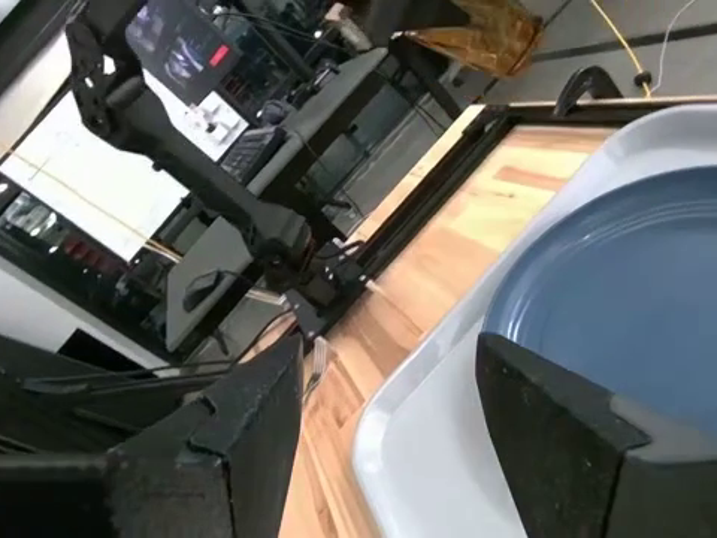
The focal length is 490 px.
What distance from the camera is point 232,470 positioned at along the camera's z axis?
0.06 metres

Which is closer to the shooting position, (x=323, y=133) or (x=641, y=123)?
(x=641, y=123)

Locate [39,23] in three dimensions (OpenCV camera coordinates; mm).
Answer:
(-1883, -1449, 2788)

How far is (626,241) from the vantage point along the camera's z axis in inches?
15.56

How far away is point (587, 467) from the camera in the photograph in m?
0.07

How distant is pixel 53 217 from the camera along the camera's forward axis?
122.79 inches

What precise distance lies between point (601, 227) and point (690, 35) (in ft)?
7.07

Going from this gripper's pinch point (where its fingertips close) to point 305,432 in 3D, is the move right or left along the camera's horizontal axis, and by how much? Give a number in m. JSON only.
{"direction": "left", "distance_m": 0.073}

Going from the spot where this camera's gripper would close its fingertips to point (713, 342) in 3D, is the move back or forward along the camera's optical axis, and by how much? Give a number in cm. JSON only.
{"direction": "forward", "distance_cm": 20.5}

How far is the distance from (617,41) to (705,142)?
2.41 m

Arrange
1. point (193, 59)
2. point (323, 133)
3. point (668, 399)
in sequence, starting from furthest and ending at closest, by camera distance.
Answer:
point (193, 59) → point (323, 133) → point (668, 399)

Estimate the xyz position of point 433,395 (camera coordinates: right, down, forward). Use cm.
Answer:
(7.2, 12.1, 46.6)

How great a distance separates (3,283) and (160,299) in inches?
37.49

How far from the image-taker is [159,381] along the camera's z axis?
662 millimetres

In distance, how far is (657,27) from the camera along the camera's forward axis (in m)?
2.19

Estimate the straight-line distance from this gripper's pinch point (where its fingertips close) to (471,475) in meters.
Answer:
0.32

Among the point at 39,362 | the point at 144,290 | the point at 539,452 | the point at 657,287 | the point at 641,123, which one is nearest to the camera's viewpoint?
the point at 539,452

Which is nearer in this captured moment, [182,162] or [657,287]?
[657,287]

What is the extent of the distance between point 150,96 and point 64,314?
3.18 metres

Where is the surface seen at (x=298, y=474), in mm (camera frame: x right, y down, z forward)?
(-68, 229, 538)

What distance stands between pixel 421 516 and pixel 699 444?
37.2 centimetres

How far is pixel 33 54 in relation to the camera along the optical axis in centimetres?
282.1

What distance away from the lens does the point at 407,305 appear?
1.991ft

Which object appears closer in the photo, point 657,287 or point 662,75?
point 657,287

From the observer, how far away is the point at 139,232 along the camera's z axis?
3078 mm

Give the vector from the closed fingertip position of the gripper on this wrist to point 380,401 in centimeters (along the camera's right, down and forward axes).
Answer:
(1.3, 11.5, 38.0)

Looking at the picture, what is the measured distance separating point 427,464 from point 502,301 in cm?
15.6
